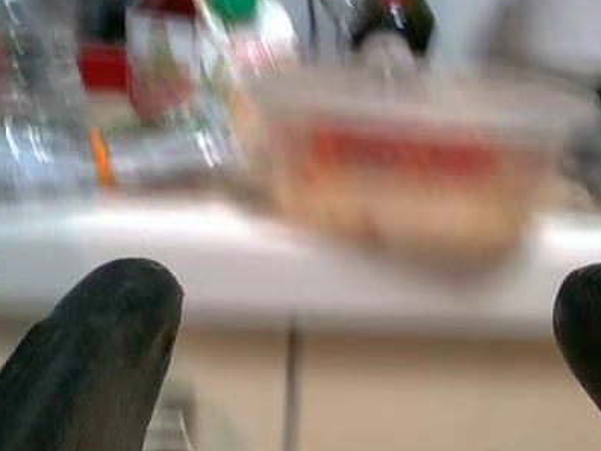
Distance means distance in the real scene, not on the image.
Q1. Calculate the distance from pixel (232, 248) to pixel (364, 127). A rough figure will do.
A1. It comes to 7 centimetres.

Q2. How far away does pixel (364, 127) sit from the point where this was shot? A rough figure will do.
A2. That's 22 centimetres.

Q3. Please identify which of pixel (406, 229) and pixel (495, 409) is nearest the camera.
A3. Pixel (406, 229) is the nearer one.

Q4. Depth ordering question: pixel (11, 85) in front of pixel (361, 333) relative to the camera? Write 1 for yes and 0 for no.
A4. 0

